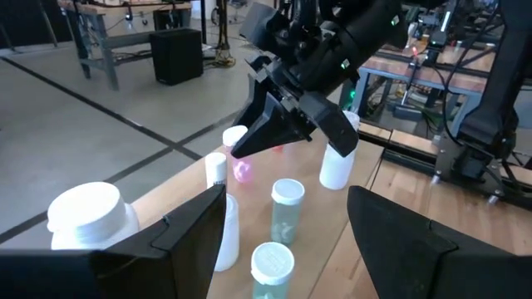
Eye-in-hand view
| the small pink bottle at pixel (241, 164) distance along gripper axis (cm) | 21 |
| the white cap at pixel (272, 257) fingertip range (cm) | 7 |
| tool-frame move to the plain white cylinder at pixel (229, 247) (cm) | left by 4, then down by 8, then forward by 7 |
| end effector lateral offset to the small pink bottle at pixel (241, 164) (cm) | left by 4 |
